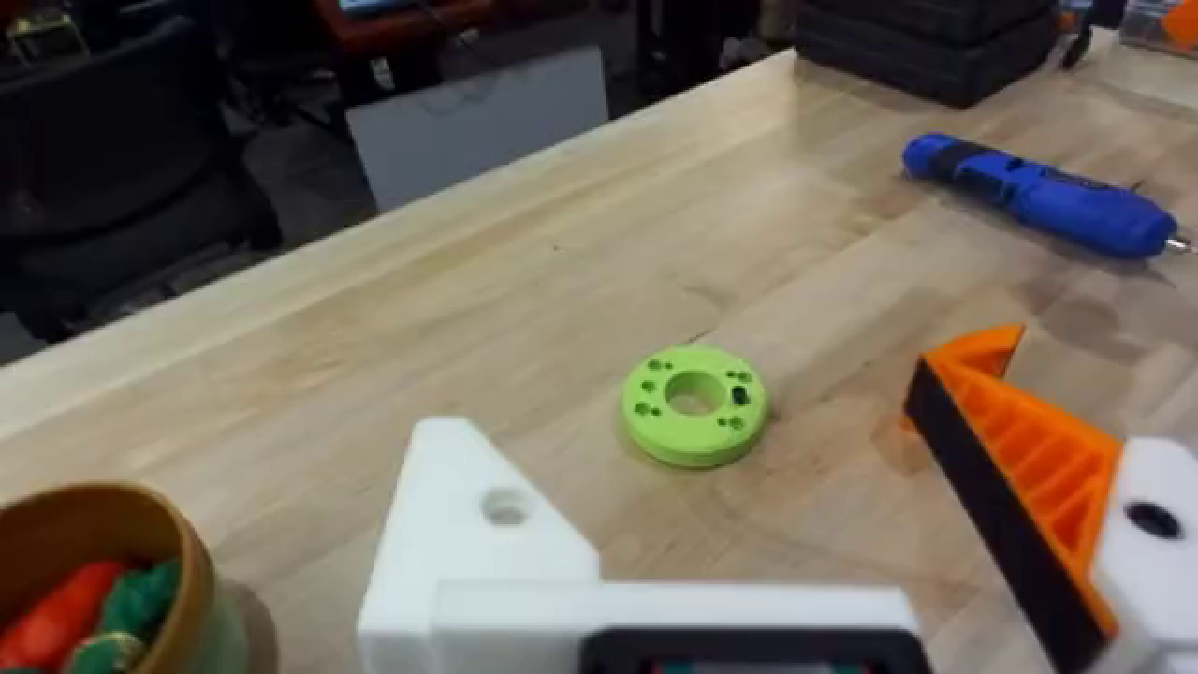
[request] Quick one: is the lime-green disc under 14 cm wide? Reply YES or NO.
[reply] YES
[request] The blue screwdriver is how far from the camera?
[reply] 50.4 cm
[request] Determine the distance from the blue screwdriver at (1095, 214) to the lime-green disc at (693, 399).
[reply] 33.9 cm
